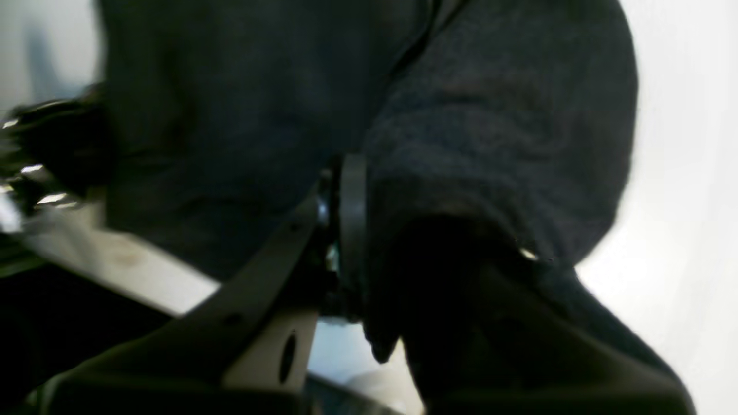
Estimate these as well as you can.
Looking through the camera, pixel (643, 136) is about fourteen centimetres away.
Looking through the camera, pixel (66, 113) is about twenty-two centimetres away.
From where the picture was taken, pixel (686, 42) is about thirteen centimetres away.
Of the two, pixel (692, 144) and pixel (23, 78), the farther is pixel (23, 78).
